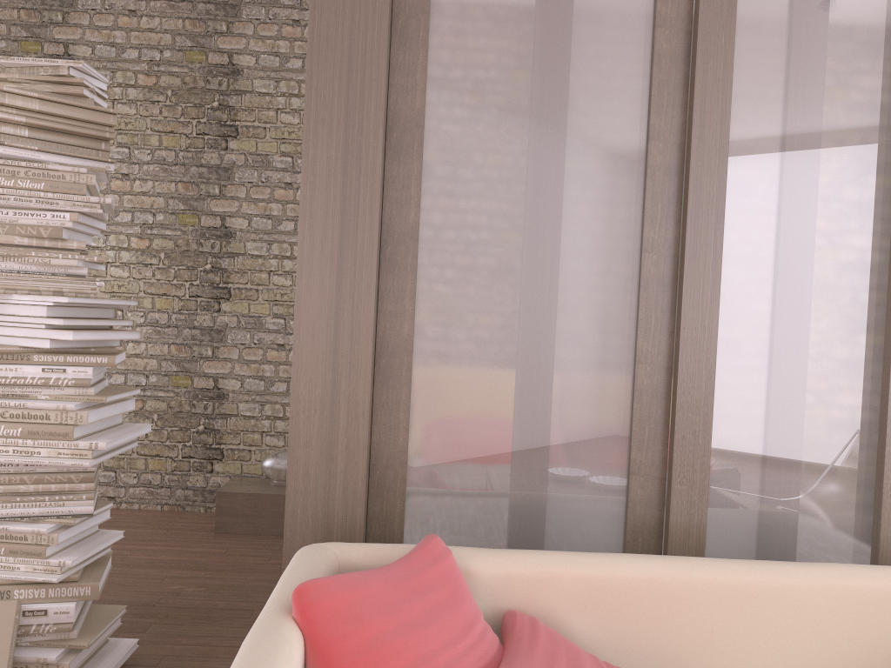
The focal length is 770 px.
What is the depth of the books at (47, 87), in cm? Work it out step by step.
Opposite edges: (0, 80), (106, 94)
Actual span ≈ 36.5 cm
Span in the image = sqrt((106 - 0)^2 + (94 - 80)^2) = 107 px
Depth = focal length * actual span / span in the image = 770 * 36.5 / 107 = 262.7 cm
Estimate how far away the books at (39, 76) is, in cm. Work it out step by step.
Opposite edges: (0, 70), (106, 84)
Actual span ≈ 36.4 cm
Span in the image = sqrt((106 - 0)^2 + (84 - 70)^2) = 107 px
Depth = focal length * actual span / span in the image = 770 * 36.4 / 107 = 261.9 cm
